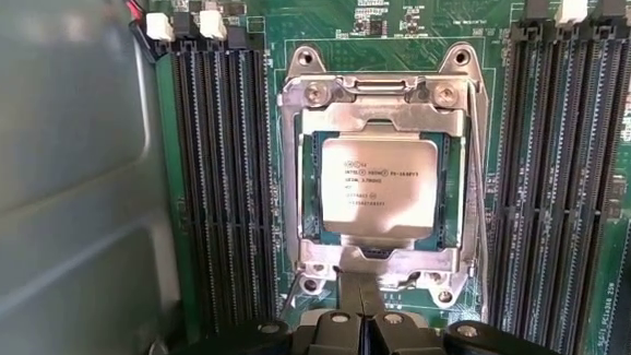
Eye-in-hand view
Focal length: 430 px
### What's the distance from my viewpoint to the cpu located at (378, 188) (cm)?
approximately 16.1cm

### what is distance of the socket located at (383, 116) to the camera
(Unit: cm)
approximately 15.5cm

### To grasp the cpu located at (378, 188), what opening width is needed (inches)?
approximately 1.7in

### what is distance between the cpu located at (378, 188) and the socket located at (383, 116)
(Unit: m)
approximately 0.027m

